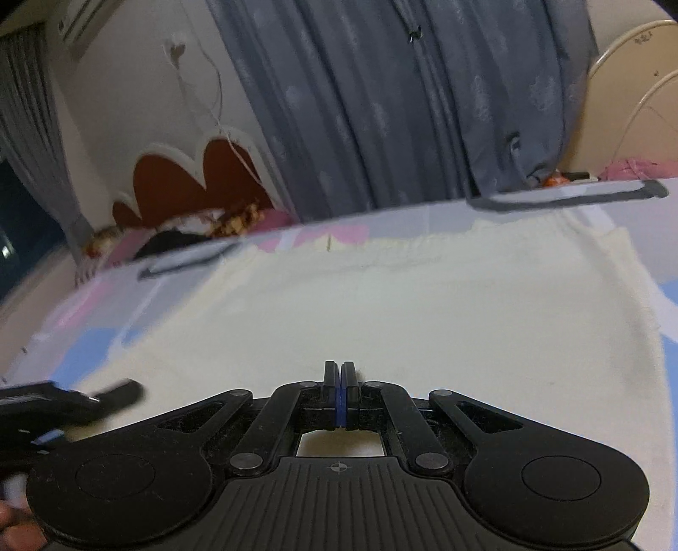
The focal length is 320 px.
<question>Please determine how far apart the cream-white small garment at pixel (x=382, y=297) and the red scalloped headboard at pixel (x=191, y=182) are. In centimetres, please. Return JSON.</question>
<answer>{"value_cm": 149.6}</answer>
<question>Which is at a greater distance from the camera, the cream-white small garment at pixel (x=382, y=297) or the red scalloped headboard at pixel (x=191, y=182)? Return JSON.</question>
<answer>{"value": "red scalloped headboard"}</answer>
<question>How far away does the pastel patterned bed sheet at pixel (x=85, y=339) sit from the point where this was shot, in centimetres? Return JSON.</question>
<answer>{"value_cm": 39.6}</answer>
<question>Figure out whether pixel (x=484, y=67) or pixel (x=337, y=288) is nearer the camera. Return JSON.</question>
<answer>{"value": "pixel (x=337, y=288)"}</answer>
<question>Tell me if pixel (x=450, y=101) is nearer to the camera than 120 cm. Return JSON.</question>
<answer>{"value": true}</answer>
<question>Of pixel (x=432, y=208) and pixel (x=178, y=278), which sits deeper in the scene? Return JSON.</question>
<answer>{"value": "pixel (x=178, y=278)"}</answer>
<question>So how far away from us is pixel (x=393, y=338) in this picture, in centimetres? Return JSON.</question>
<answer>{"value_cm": 19.6}</answer>
